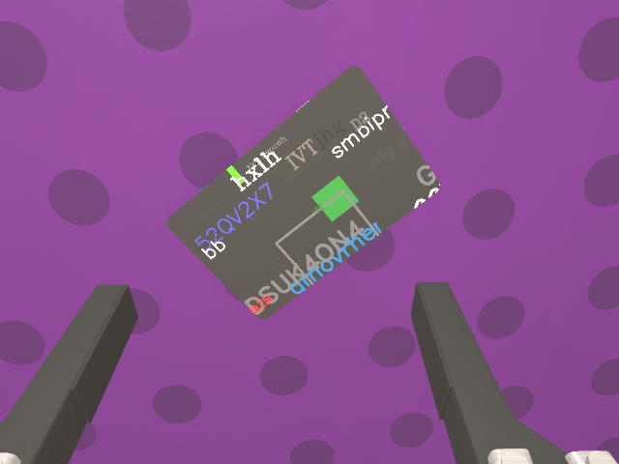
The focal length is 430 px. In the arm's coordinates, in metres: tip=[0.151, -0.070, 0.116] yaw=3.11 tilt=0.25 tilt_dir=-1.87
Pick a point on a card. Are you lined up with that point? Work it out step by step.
Card: at (306, 196)
Spot straight below the gripper: (274, 248)
Gap right in the picture ≈ 0.012 m
Gap up in the picture ≈ 0.019 m
Picture right, in the arm's axes = (cos(yaw), sin(yaw)) = (cos(3.11), sin(3.11)) = (-1.000, 0.032)
Picture up, in the arm's axes = (-sin(yaw), cos(yaw)) = (-0.032, -1.000)
Move = gap right × picture right + gap up × picture up = 0.012 × (-1.000, 0.032) + 0.019 × (-0.032, -1.000) = (-0.013, -0.019) m
Target = tip + move = (0.151, -0.070) + (-0.013, -0.019) = (0.138, -0.089) m
Distance to move = √((-0.013)² + (-0.019)²) = 0.023 m
Lined up (within 0.02 m)? 0.023 ≥ 0.02, so no
